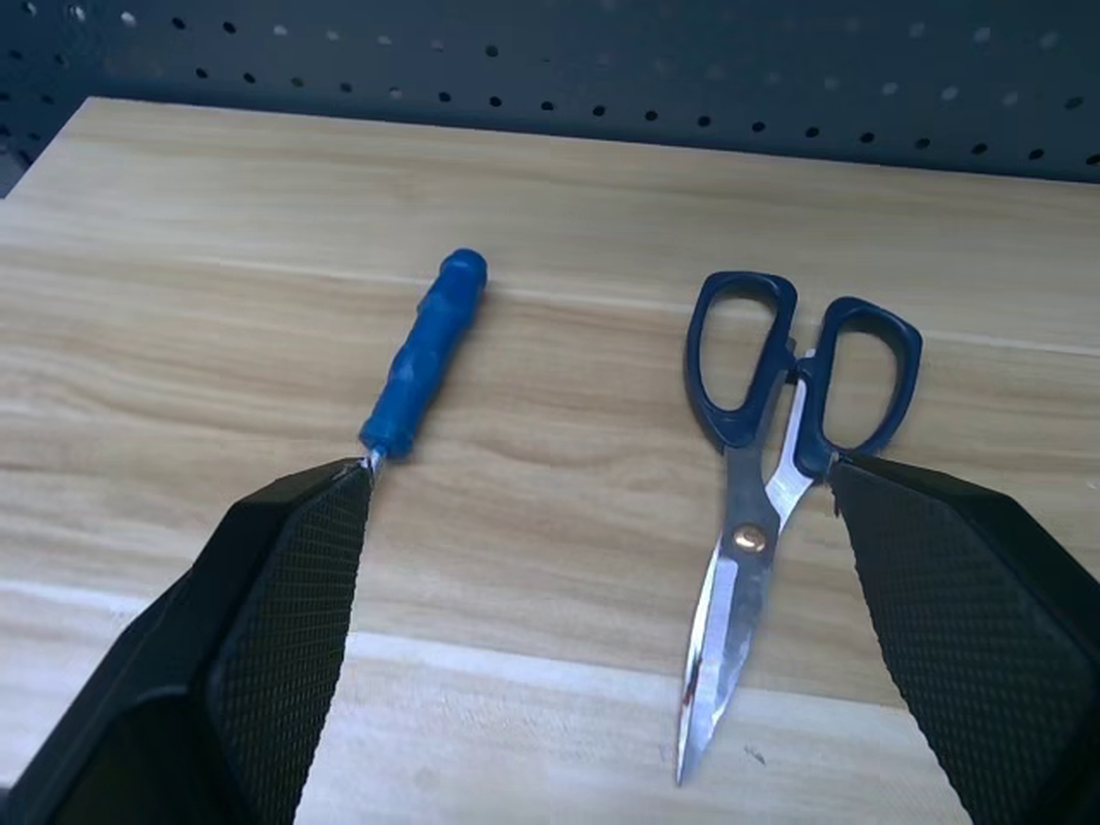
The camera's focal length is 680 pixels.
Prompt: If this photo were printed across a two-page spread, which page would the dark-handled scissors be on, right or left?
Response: Right

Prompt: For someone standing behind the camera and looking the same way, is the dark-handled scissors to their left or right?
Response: Right

